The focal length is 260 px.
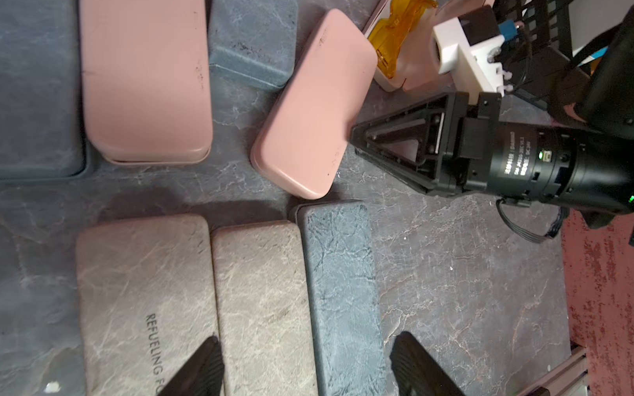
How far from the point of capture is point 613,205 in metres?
0.188

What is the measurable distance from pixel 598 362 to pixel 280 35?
82.9 centimetres

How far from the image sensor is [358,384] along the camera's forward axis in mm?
218

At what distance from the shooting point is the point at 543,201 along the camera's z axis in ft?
0.668

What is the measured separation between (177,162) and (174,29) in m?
0.079

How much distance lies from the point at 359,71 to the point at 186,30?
150 mm

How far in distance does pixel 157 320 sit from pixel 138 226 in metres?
0.051

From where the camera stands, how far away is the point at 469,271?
0.378 m

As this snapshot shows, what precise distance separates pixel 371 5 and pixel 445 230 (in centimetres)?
27.9

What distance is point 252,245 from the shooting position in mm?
179

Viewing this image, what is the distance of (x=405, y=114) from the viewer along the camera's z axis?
0.224m

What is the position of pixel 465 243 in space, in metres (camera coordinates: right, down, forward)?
(0.208, 0.060, 0.379)

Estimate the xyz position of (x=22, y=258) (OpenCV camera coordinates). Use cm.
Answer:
(-16.5, 3.2, 14.3)

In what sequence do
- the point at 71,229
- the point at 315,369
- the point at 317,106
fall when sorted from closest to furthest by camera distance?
the point at 71,229, the point at 315,369, the point at 317,106

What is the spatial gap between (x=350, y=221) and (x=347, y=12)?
8.69 inches

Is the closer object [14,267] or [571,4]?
[14,267]

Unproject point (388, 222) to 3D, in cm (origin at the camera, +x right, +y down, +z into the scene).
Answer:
(7.9, 2.5, 30.0)

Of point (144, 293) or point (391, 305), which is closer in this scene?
point (144, 293)

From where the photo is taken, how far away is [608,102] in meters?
0.170

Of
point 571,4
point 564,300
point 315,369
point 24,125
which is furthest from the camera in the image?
point 564,300

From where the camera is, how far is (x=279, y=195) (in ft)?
0.756

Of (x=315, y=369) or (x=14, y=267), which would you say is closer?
(x=14, y=267)

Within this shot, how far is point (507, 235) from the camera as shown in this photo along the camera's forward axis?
0.444 meters
